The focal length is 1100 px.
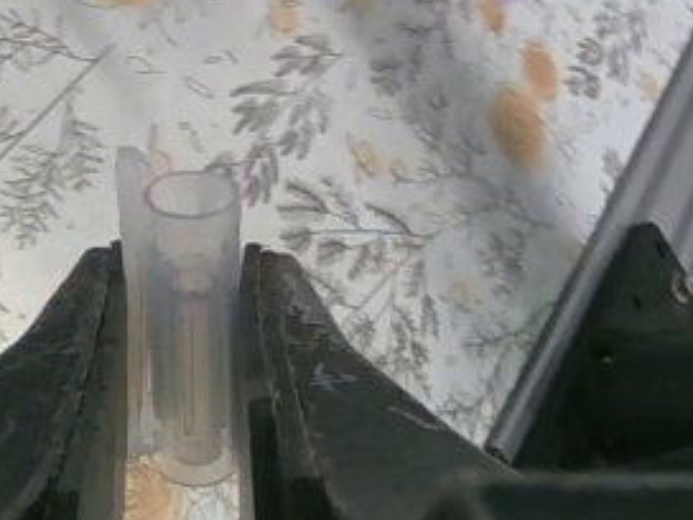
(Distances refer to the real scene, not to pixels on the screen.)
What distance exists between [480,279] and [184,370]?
1.100 ft

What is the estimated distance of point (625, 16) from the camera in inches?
23.71

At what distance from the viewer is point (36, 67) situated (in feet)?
1.052

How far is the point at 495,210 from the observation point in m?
0.476

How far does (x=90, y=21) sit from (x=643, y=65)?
1.171 ft

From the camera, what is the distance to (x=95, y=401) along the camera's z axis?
3.56 inches

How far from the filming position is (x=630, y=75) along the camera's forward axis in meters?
0.590

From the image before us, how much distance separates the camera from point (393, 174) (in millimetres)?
432

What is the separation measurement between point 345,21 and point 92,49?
125 mm

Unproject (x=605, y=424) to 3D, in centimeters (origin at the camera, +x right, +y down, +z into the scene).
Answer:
(10.2, 6.5, 46.8)

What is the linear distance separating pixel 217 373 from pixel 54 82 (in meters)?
0.217

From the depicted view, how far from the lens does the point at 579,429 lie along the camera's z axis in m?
0.467

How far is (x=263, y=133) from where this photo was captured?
385 mm

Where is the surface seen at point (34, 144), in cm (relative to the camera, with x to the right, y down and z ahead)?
(-9.3, -3.4, 31.6)

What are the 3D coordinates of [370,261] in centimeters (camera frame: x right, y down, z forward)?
(0.8, 0.0, 41.2)

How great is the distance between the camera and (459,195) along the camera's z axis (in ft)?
1.511
